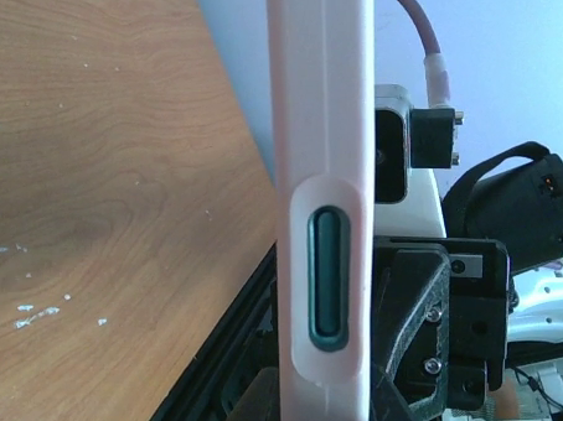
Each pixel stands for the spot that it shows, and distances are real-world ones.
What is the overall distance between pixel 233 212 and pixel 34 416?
34.3 cm

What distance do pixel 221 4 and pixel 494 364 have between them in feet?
2.153

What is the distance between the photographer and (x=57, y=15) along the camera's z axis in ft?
1.297

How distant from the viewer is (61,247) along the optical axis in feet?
1.062

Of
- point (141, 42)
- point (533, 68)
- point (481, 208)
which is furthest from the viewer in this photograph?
point (533, 68)

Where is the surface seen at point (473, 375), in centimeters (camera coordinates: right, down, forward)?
(7.8, 6.7, 19.1)

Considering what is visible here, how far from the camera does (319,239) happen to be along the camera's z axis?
63 mm

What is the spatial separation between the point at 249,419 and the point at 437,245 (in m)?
0.136

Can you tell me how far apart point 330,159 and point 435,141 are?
0.131 meters

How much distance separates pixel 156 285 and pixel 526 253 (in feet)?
0.923

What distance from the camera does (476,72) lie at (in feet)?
2.174

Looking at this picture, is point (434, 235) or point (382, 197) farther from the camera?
point (434, 235)

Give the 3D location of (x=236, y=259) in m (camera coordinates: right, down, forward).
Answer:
(-0.050, 0.055, 0.548)

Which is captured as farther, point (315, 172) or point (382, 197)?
point (382, 197)

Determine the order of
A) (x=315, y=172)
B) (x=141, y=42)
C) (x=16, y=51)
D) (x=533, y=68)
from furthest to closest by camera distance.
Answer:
(x=533, y=68), (x=141, y=42), (x=16, y=51), (x=315, y=172)

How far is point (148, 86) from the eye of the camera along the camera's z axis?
0.490 m

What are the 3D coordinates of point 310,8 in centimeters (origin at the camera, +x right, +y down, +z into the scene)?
(0.4, -2.4, 5.8)

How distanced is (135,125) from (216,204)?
134 mm

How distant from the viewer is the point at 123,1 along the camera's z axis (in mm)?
496

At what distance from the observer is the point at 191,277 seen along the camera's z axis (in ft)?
1.487

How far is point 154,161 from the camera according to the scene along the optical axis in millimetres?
457

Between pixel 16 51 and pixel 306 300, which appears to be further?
pixel 16 51

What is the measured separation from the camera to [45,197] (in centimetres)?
32.5
